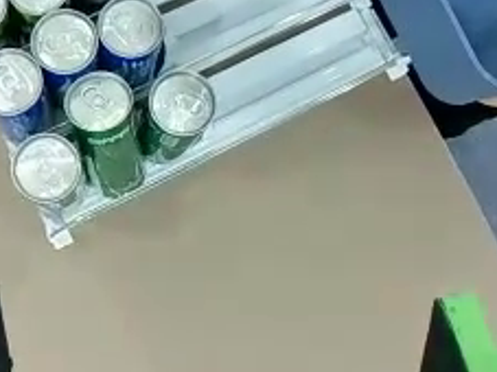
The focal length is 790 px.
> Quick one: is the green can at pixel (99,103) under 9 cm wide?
yep
